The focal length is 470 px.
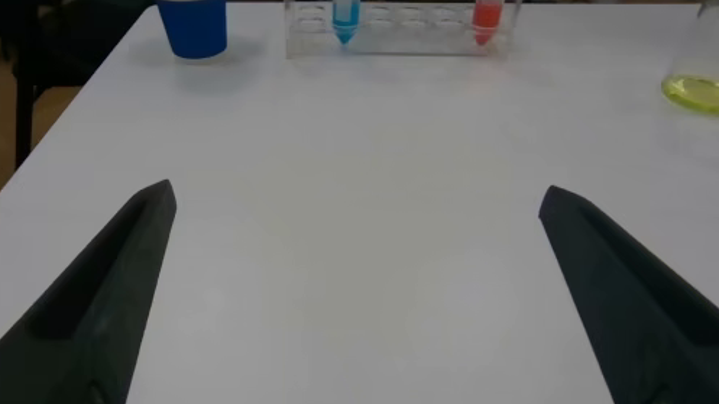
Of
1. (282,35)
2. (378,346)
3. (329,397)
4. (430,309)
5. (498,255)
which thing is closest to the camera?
(329,397)

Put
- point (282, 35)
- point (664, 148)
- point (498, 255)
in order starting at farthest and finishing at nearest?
point (282, 35) > point (664, 148) > point (498, 255)

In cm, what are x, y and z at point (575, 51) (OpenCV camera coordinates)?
(23.9, -16.7, 54.7)

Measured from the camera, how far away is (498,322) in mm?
269

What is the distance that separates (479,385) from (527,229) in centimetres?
12.6

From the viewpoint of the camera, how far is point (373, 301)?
0.274 metres

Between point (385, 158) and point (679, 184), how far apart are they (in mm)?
222

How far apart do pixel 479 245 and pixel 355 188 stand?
0.317 ft

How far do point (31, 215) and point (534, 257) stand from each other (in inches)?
13.50

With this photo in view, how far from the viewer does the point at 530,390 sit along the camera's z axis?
0.240 metres

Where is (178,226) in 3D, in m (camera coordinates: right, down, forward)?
(-0.123, 0.017, 0.308)

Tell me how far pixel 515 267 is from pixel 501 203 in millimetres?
60

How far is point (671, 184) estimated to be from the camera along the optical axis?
374 mm

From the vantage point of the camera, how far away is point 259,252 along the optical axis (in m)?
0.296

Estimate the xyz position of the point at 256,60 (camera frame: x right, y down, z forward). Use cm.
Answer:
(-11.0, -15.1, 49.6)

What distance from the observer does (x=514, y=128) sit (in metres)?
0.422

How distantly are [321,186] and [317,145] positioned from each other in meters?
0.052

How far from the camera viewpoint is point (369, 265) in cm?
29.4

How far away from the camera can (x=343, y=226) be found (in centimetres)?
31.8

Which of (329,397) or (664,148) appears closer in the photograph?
(329,397)

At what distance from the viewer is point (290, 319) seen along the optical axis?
0.852 ft

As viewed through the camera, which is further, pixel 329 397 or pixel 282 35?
pixel 282 35

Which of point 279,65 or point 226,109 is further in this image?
point 279,65
